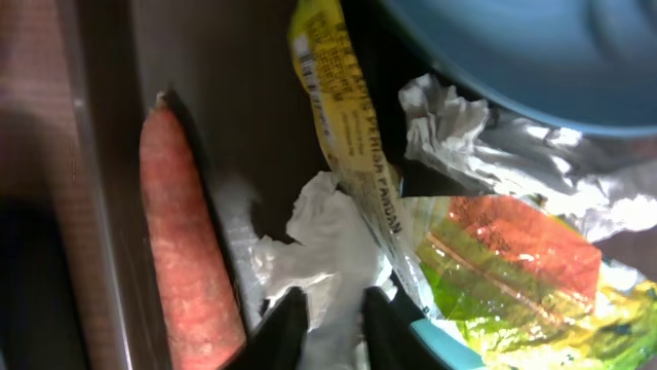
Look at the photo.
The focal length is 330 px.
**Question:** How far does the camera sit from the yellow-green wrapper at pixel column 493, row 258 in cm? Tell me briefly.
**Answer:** Depth: 9.4 centimetres.

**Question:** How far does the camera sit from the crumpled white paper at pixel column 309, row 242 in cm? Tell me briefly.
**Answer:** Depth: 11.2 centimetres.

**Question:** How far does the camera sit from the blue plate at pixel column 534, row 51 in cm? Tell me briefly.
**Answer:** Depth: 12.9 centimetres.

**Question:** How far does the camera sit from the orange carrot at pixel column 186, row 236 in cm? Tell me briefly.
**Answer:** Depth: 10.9 centimetres.

